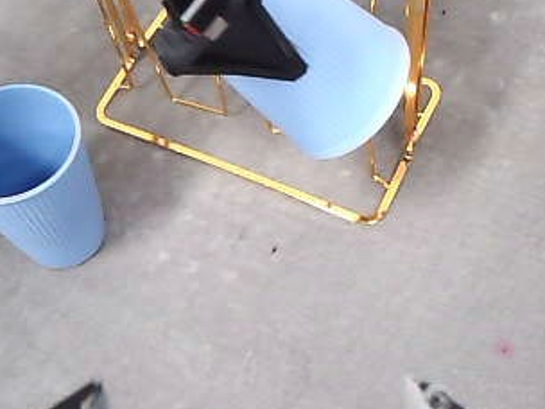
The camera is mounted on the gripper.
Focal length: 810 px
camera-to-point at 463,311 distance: 50.4 cm
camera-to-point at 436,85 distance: 59.2 cm
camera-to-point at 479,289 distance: 51.1 cm
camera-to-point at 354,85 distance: 41.2 cm
